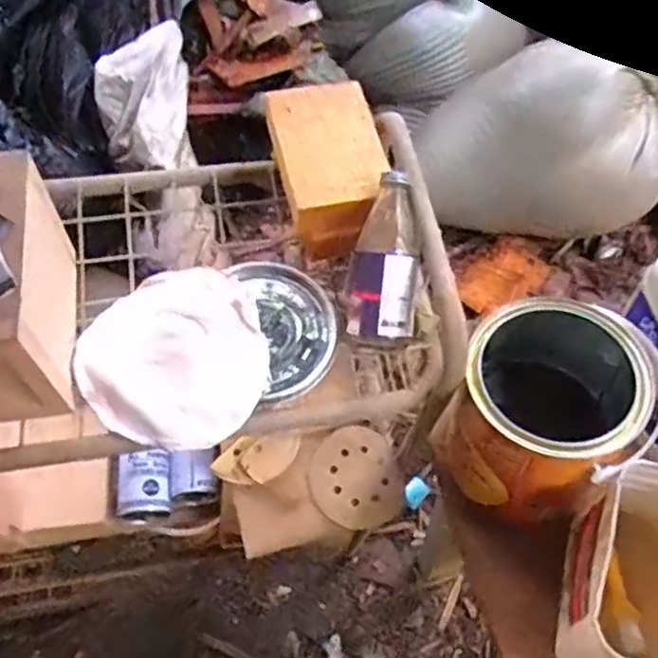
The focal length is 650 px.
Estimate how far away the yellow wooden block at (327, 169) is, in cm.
69.3
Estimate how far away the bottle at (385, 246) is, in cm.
63.3
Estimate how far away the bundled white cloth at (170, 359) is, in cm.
61.7
